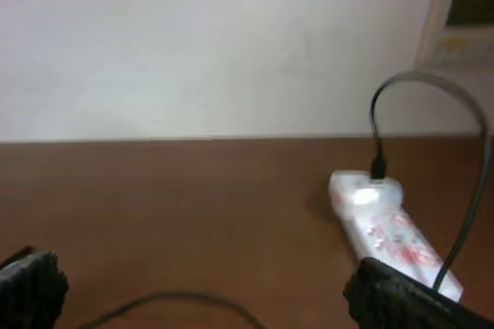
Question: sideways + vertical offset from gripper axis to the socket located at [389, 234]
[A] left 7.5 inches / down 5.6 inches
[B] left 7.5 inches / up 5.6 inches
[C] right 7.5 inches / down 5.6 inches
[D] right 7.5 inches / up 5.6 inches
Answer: C

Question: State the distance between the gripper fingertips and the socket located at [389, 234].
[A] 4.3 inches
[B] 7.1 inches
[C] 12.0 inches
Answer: C

